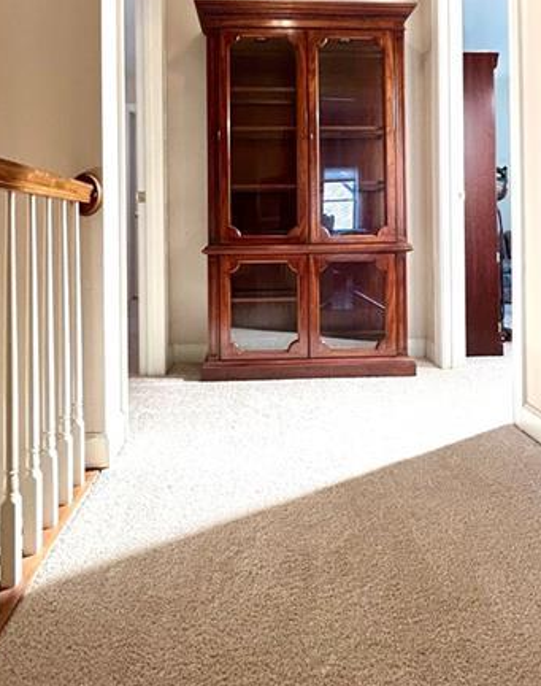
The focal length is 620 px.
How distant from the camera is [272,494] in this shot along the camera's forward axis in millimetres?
1694

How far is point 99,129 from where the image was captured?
1.80 meters

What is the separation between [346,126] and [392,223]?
543 millimetres

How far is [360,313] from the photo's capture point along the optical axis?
3119 millimetres

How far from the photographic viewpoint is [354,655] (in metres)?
1.06

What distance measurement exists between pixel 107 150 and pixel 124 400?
34.2 inches

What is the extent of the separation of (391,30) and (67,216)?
2.09 meters

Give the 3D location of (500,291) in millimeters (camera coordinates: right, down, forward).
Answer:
(1331, -311, 3553)

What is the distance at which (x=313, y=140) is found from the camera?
2.98 meters

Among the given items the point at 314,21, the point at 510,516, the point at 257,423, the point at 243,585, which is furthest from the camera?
the point at 314,21

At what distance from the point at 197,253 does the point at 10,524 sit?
2276 millimetres

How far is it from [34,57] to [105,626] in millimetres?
1529

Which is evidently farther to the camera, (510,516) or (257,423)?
(257,423)

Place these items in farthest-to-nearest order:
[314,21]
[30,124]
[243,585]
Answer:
[314,21]
[30,124]
[243,585]

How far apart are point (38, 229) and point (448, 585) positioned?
4.12ft

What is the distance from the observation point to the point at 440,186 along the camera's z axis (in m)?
3.11

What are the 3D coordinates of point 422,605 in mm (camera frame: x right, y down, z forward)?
(273, 458, 1182)

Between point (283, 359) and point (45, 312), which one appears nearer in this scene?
point (45, 312)

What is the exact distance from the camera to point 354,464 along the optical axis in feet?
6.24

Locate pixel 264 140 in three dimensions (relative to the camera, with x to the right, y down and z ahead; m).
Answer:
(-0.03, -1.02, 3.00)

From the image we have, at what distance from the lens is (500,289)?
355 centimetres

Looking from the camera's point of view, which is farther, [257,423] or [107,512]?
[257,423]

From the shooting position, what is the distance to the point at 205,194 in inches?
132
